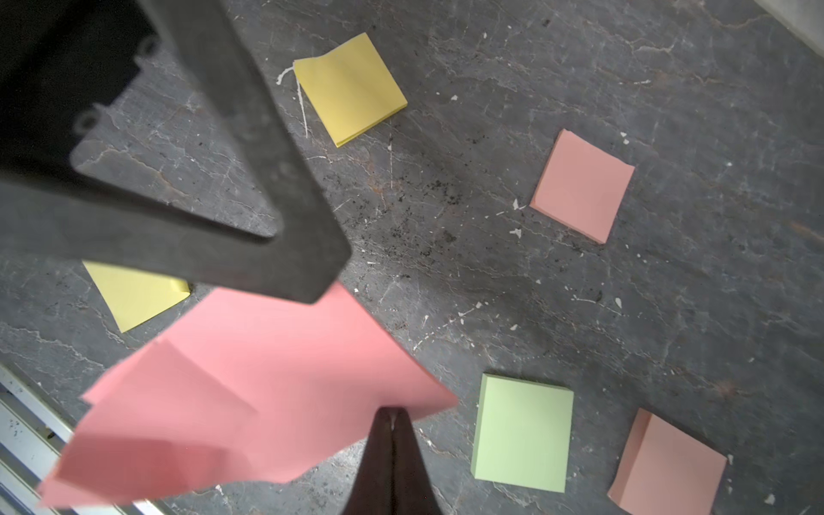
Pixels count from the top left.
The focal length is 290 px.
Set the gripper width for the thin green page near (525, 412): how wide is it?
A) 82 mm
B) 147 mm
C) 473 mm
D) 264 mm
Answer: A) 82 mm
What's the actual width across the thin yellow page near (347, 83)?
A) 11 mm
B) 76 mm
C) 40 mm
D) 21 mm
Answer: B) 76 mm
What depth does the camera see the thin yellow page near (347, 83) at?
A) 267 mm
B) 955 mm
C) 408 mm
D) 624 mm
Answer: A) 267 mm
